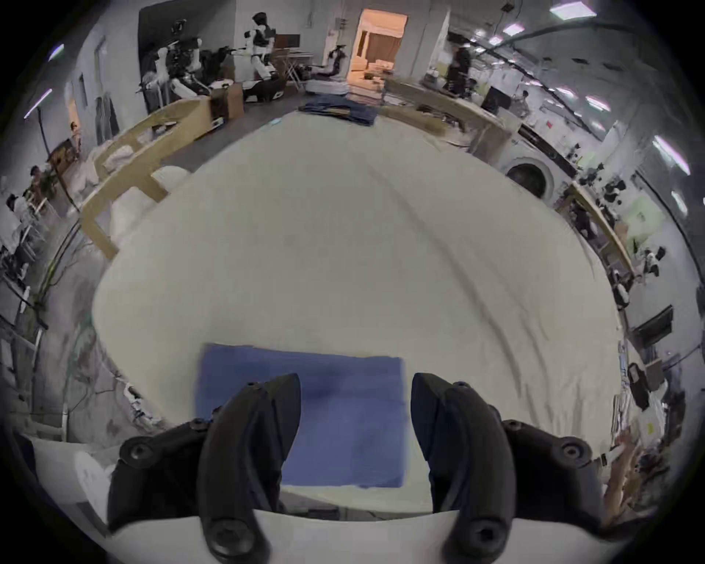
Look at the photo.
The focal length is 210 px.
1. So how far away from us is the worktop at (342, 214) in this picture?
about 35.8 cm
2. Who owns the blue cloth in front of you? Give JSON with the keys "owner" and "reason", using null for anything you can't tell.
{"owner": null, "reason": "The picture doesn't show who the cloth belongs to, so I can't tell."}
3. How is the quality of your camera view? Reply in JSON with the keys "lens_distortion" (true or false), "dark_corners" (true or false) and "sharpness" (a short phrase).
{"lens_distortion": true, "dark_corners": true, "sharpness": "somewhat soft, with smeared fine detail"}
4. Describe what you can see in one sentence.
Two black gripper arms reach over a large pale-covered table with a blue cloth lying at its near edge and a dark folded cloth at the far end, in a big workshop-like room with robots and equipment in the background.
